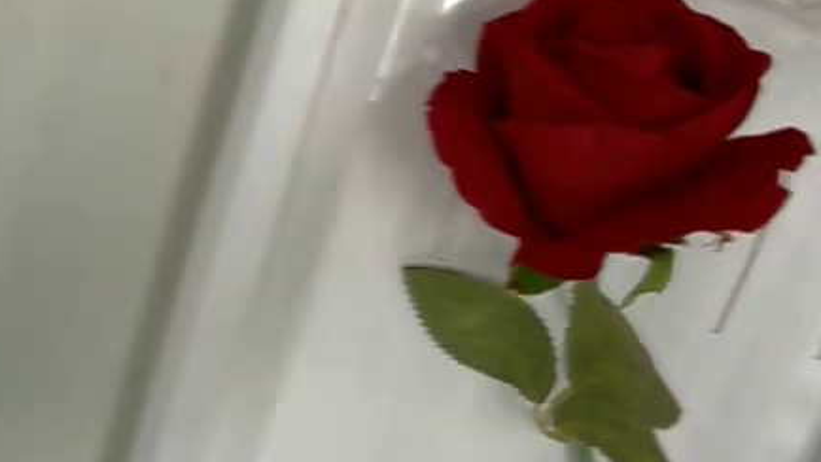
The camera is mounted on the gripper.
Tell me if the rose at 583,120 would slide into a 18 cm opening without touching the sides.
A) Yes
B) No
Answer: A) Yes
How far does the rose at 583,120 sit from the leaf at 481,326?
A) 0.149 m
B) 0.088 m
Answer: B) 0.088 m
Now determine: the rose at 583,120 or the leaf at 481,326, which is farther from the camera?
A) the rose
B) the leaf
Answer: B) the leaf
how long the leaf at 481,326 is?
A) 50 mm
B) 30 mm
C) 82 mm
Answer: A) 50 mm
